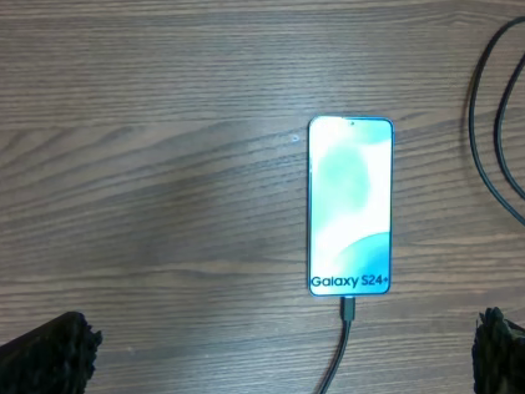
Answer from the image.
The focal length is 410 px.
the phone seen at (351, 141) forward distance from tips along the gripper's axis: 269 millimeters
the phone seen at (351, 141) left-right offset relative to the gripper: Right by 54 millimeters
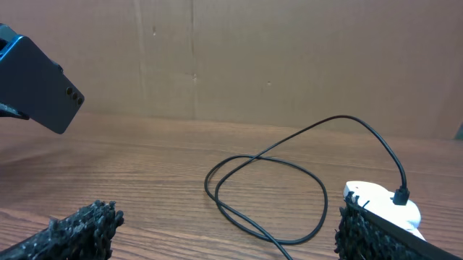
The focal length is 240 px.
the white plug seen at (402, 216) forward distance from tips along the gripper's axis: 135 millimeters
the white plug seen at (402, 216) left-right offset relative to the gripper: Right by 202 millimeters
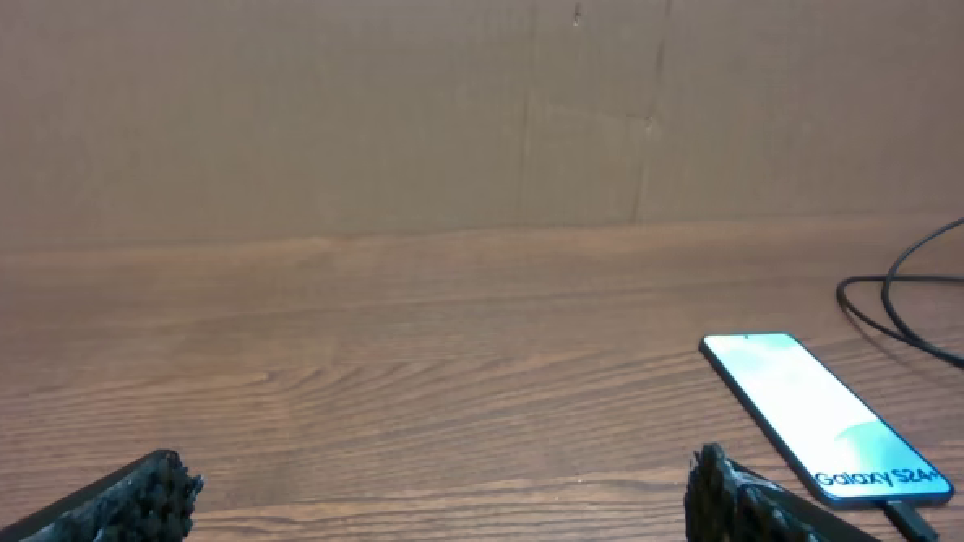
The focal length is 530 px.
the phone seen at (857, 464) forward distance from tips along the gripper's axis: 160 millimeters
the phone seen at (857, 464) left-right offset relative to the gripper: Right by 242 millimeters
